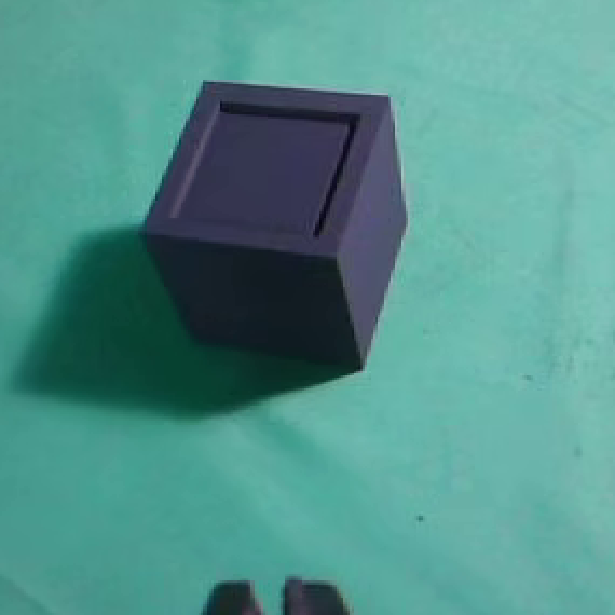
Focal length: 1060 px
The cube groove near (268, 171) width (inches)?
About 2.2 inches, judging by the image.

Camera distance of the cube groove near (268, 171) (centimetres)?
It's 40.8 centimetres away.

